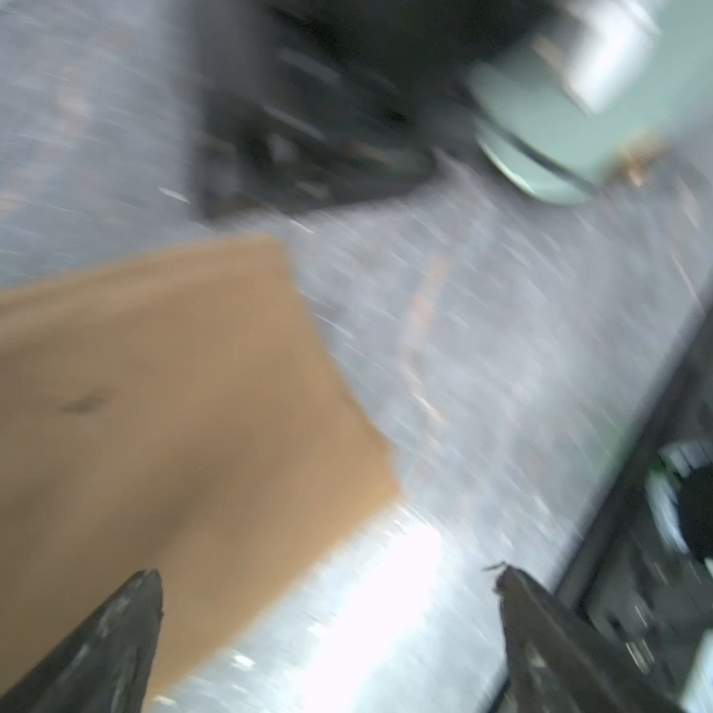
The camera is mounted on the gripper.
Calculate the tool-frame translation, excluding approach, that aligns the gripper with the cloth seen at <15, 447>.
Left 157 mm; down 40 mm.

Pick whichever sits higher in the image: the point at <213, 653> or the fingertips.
The fingertips.

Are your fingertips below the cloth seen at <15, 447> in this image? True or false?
True.

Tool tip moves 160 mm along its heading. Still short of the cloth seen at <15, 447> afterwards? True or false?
False.

